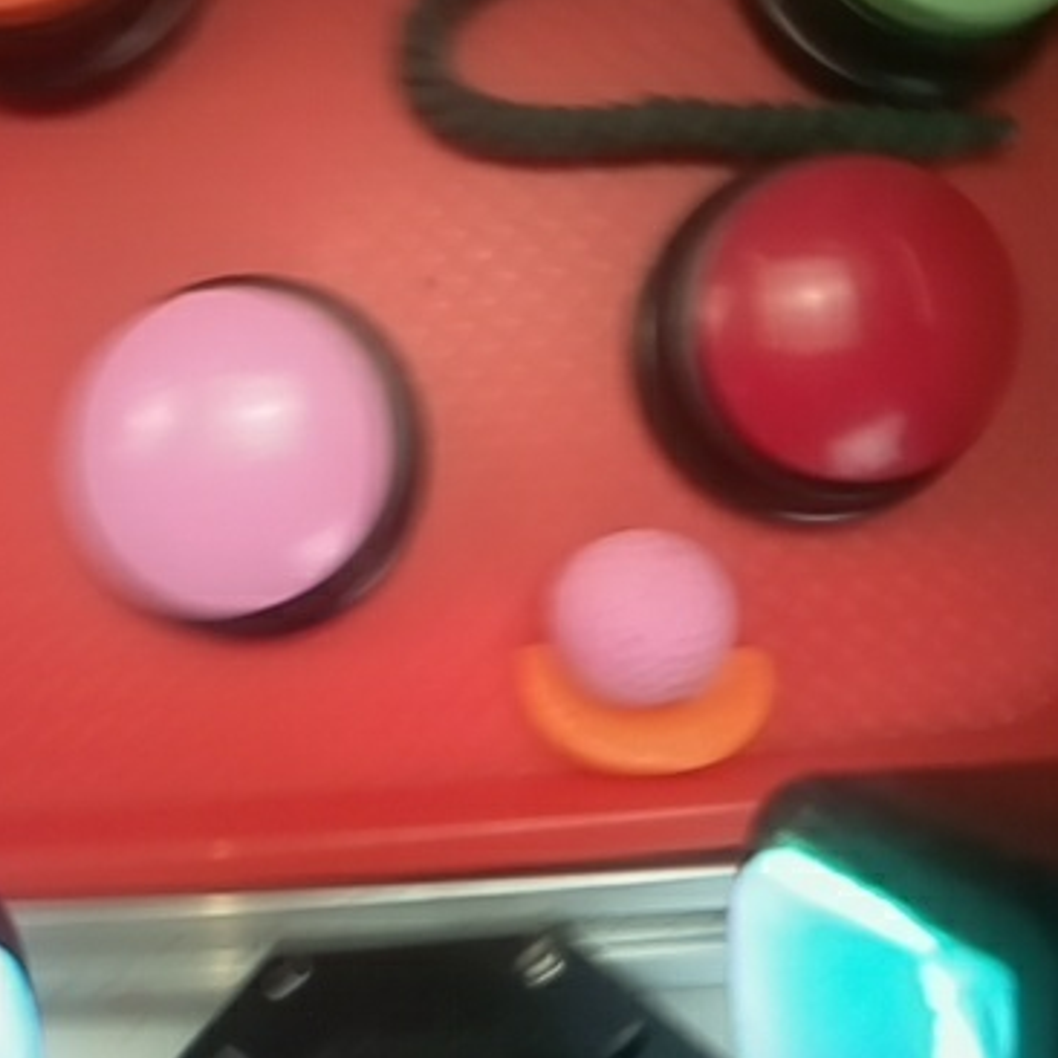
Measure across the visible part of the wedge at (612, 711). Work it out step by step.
Physical size ~ 5.8 cm
Opposite edges: (524, 710), (769, 713)
Size in the image = sqrt((769 - 524)**2 + (713 - 710)**2) = 245 px
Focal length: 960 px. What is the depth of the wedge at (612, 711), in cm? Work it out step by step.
Depth = focal length * physical size / size in the image = 960 * 5.8 / 245 = 22.7 cm
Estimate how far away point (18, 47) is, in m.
0.222
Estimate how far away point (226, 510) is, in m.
0.204
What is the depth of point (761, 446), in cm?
20.7
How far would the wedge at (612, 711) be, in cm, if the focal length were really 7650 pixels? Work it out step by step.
Depth = focal length * physical size / size in the image = 7650 * 5.8 / 245 = 181.1 cm
